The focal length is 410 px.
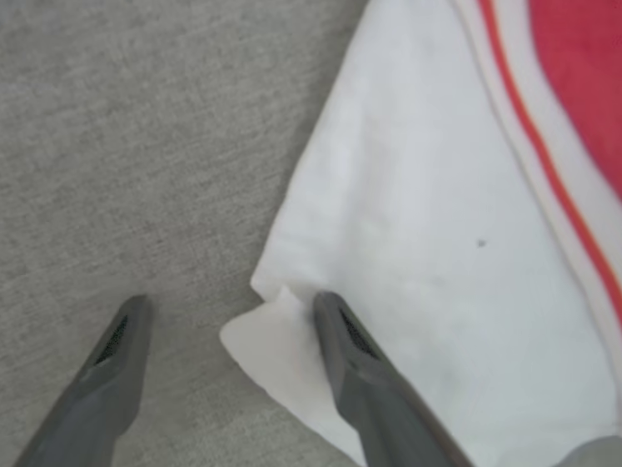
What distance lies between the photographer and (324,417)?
10.6 centimetres

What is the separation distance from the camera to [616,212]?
12.8cm

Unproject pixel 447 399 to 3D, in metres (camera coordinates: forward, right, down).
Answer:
(0.122, 0.038, 0.047)

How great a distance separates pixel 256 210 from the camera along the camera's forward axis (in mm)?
96

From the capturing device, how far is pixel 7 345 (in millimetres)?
85

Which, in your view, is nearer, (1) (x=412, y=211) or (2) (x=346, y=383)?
(2) (x=346, y=383)

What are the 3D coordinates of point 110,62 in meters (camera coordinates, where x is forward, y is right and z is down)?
(0.086, -0.045, -0.039)

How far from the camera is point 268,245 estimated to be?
9.9 cm

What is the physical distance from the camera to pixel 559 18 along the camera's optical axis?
0.117 metres

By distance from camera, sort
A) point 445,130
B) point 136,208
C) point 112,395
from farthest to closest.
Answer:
point 445,130 → point 136,208 → point 112,395

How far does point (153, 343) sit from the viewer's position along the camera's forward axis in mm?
92

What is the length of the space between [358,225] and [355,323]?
27mm

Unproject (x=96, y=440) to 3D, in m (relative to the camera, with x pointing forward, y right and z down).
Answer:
(0.061, -0.035, 0.034)

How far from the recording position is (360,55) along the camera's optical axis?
100 mm

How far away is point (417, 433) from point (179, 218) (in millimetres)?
64

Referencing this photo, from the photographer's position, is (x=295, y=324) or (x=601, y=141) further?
(x=601, y=141)

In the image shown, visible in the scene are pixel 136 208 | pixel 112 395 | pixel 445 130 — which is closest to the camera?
pixel 112 395

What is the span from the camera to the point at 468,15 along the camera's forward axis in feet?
0.359

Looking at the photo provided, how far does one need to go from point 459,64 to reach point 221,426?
0.359ft

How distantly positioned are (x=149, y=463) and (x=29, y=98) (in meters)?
0.093

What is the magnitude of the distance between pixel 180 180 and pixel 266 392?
0.056 metres

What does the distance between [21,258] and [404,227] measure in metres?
0.095
